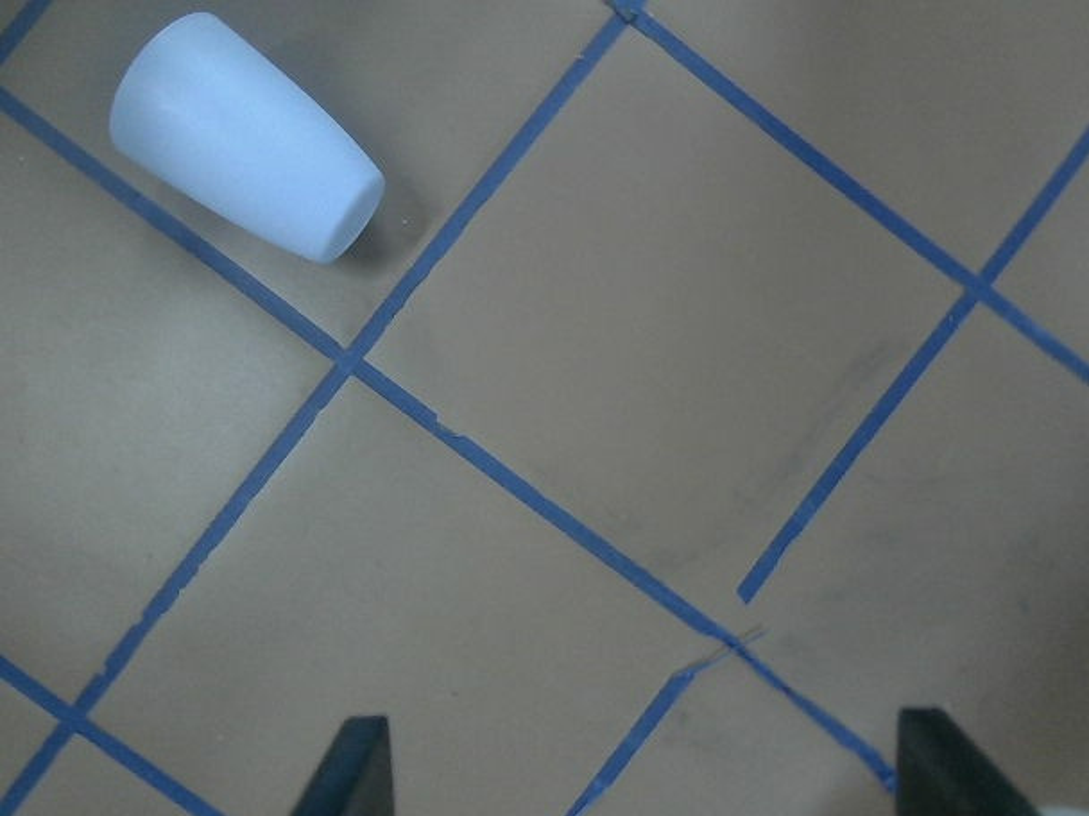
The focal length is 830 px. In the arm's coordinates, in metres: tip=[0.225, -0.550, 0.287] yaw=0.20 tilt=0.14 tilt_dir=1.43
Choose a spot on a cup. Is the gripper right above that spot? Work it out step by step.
Cup: at (208, 117)
Where the gripper would land: (578, 556)
Error right in the picture ≈ -0.164 m
Error up in the picture ≈ 0.209 m
Picture right, in the arm's axes = (cos(yaw), sin(yaw)) = (cos(0.20), sin(0.20)) = (0.980, 0.199)
Picture up, in the arm's axes = (-sin(yaw), cos(yaw)) = (-0.199, 0.980)
Move = error right · picture right + error up · picture up = -0.164 · (0.980, 0.199) + 0.209 · (-0.199, 0.980) = (-0.202, 0.172) m
New position = tip + move = (0.225, -0.550) + (-0.202, 0.172) = (0.023, -0.378) m
Distance to move = √((-0.202)² + 0.172²) = 0.265 m
Lined up (within 0.02 m)? 0.265 ≥ 0.02, so no
